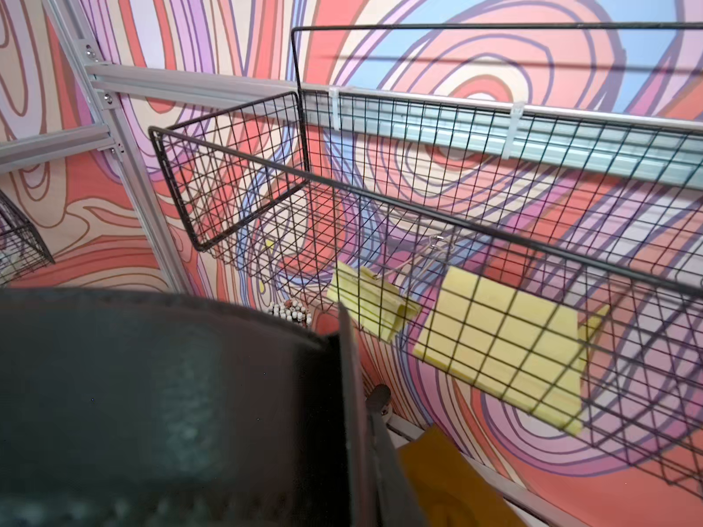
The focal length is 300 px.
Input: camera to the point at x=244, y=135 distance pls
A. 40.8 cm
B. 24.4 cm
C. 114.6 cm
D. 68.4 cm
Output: A. 40.8 cm
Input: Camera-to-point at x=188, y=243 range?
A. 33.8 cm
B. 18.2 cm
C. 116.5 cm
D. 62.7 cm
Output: D. 62.7 cm
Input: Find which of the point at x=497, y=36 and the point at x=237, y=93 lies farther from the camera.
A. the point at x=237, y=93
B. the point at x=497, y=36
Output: A. the point at x=237, y=93
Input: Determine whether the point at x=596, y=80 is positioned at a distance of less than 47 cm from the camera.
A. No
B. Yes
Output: B. Yes
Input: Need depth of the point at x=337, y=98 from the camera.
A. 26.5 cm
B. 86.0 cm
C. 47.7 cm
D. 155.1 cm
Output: A. 26.5 cm
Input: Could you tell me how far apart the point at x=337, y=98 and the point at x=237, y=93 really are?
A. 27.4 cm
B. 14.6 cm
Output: B. 14.6 cm
